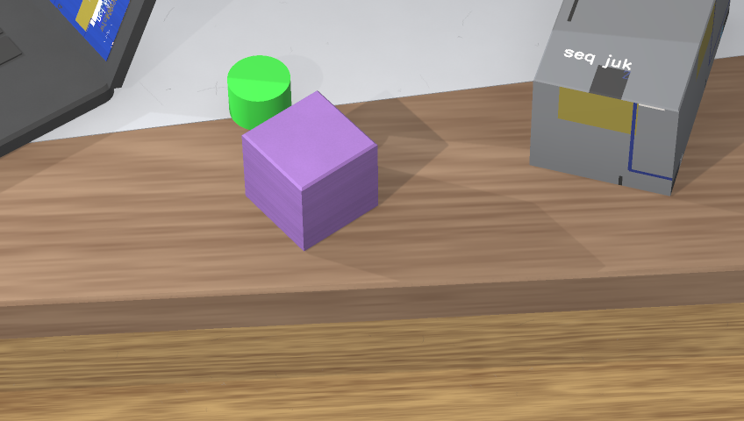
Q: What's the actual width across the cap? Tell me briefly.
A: Something like 0.03 metres.
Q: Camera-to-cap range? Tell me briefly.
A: 1.51 metres or so.
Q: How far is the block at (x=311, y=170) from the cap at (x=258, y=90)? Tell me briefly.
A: That's roughly 0.08 metres.
